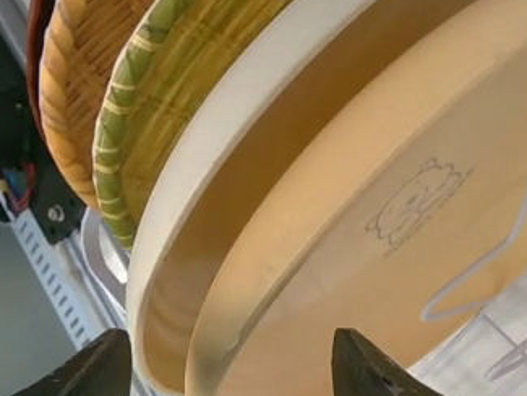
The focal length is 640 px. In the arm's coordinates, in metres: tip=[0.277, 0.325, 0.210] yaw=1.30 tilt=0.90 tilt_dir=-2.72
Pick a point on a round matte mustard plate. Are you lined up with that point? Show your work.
Round matte mustard plate: pixel (367, 10)
Spot straight below the gripper: (230, 341)
Gap right in the image ≈ 0.023 m
Gap up in the image ≈ 0.074 m
Image right, in the arm's axes = (cos(yaw), sin(yaw)) = (cos(1.30), sin(1.30)) = (0.267, 0.964)
Image up, in the arm's axes = (-sin(yaw), cos(yaw)) = (-0.964, 0.267)
Move = gap right * image right + gap up * image up = 0.023 * (0.267, 0.964) + 0.074 * (-0.964, 0.267) = (-0.065, 0.042) m
New position = tip + move = (0.277, 0.325) + (-0.065, 0.042) = (0.212, 0.367) m
Distance to move = sqrt((-0.065)^2 + 0.042^2) = 0.077 m
Lined up (within 0.02 m)? 0.077 >= 0.02, so no
